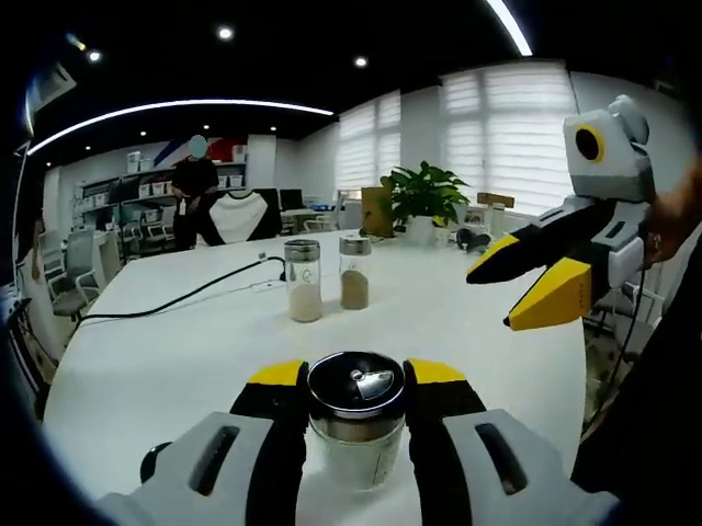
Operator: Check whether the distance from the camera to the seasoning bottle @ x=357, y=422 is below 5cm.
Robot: no
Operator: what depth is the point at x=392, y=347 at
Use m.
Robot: 0.290m
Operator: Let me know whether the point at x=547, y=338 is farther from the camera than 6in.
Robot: yes
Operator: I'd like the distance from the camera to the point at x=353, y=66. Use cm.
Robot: 247.3cm
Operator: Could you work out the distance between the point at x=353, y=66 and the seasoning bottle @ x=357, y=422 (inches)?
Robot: 148.2in
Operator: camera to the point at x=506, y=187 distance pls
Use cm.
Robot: 198.6cm
